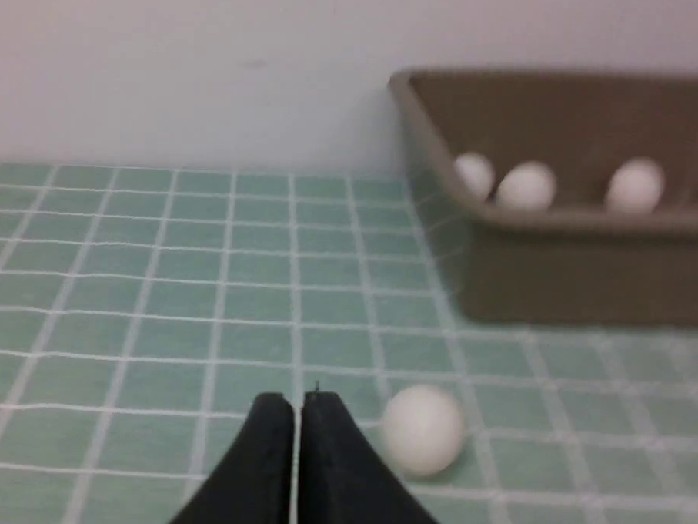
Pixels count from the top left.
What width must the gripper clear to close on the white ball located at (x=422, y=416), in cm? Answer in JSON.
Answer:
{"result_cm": 3.6}
